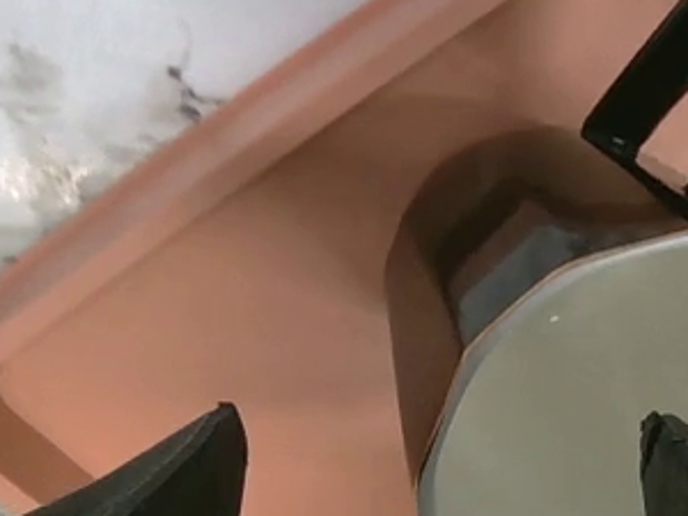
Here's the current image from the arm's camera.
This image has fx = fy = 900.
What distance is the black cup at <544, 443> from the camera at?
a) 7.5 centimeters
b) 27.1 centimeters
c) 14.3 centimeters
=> c) 14.3 centimeters
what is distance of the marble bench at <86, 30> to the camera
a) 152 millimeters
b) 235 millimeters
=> b) 235 millimeters
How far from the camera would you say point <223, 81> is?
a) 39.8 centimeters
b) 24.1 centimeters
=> b) 24.1 centimeters
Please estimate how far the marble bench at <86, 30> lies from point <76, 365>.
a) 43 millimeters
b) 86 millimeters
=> b) 86 millimeters
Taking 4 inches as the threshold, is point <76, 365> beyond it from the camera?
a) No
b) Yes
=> b) Yes
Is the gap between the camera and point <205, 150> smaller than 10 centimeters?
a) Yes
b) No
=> b) No
